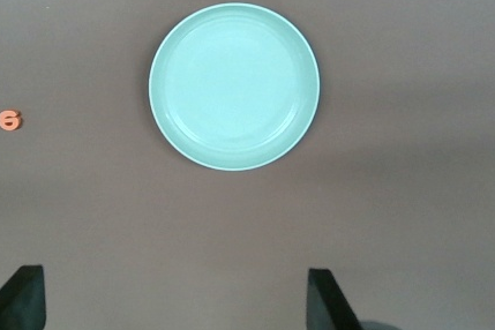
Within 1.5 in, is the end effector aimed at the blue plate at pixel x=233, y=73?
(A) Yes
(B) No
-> B
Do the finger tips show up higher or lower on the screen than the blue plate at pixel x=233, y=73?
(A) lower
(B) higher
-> A
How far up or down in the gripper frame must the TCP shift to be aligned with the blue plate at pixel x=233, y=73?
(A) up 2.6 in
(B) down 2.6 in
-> A
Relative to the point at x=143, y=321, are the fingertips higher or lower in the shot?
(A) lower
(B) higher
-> B
